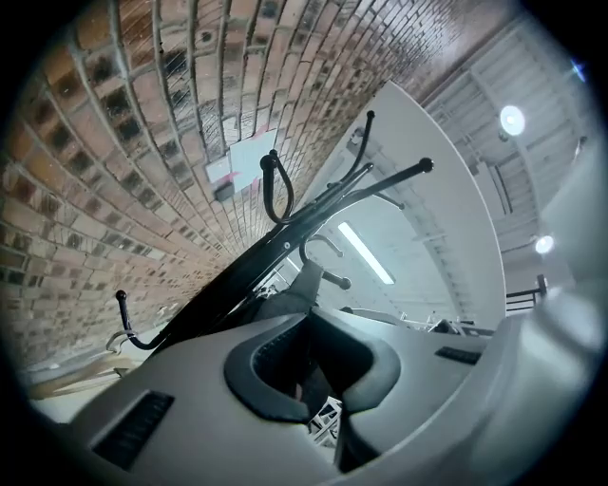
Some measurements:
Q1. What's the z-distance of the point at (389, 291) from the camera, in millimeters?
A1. 2627 mm

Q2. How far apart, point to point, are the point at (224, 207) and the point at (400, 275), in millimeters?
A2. 2634 mm

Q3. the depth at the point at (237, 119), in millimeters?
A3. 321 mm

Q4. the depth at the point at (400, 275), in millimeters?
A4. 2149 mm

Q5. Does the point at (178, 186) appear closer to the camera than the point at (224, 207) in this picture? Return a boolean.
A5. true

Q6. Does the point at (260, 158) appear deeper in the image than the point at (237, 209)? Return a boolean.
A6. false

